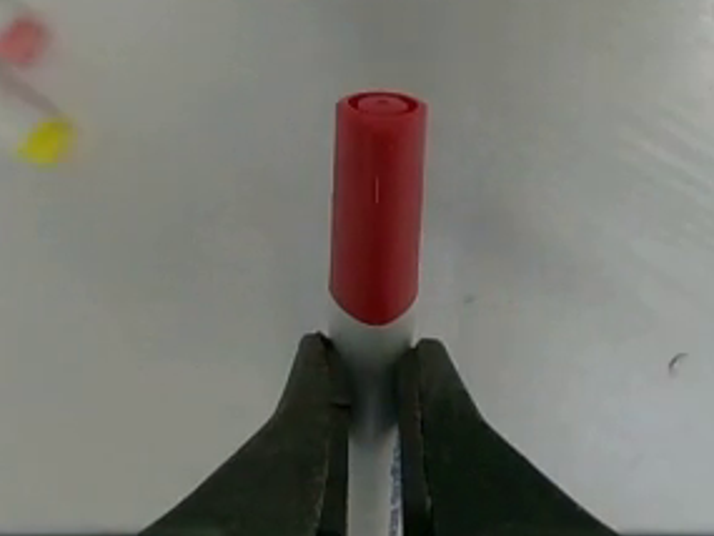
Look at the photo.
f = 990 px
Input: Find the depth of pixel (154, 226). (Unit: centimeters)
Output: about 22.7 centimetres
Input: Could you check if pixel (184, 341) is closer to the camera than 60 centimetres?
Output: yes
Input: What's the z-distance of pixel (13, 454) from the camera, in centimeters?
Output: about 26.6 centimetres
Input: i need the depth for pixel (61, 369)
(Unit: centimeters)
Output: about 25.1 centimetres
